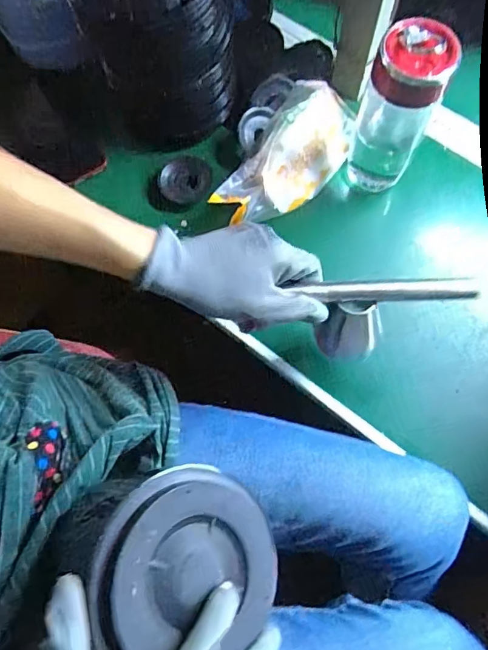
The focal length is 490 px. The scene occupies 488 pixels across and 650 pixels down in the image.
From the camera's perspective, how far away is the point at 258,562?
1.036 feet

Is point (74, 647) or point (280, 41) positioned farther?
point (280, 41)

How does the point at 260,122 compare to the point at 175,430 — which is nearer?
the point at 175,430

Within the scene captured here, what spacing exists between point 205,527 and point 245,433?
0.137 m

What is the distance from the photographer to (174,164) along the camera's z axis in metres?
0.562

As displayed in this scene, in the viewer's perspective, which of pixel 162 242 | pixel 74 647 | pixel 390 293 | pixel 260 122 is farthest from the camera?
pixel 260 122

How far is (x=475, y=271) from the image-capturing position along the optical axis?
1.976 feet

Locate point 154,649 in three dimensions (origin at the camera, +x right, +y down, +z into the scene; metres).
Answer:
(-0.049, 0.178, 0.266)

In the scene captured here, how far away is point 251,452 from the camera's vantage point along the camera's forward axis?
423mm

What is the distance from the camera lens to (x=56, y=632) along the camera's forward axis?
0.254 m

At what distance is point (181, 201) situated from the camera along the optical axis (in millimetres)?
565

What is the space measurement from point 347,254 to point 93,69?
38.4 cm

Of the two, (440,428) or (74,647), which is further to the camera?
(440,428)

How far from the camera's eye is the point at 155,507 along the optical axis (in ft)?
0.945

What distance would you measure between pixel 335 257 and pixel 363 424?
0.217 meters

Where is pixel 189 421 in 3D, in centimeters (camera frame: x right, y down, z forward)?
(-5.0, 8.9, 44.4)

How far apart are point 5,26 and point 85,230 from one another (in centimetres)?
42.1

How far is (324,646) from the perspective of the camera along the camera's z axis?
14.46 inches

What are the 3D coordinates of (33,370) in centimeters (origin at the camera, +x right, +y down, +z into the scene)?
(-19.5, 4.2, 45.0)

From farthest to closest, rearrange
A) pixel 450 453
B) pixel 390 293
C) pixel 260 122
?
1. pixel 260 122
2. pixel 450 453
3. pixel 390 293

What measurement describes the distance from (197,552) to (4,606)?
5.94 inches

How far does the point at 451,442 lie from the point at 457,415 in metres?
0.028

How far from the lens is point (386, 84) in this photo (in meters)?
0.437
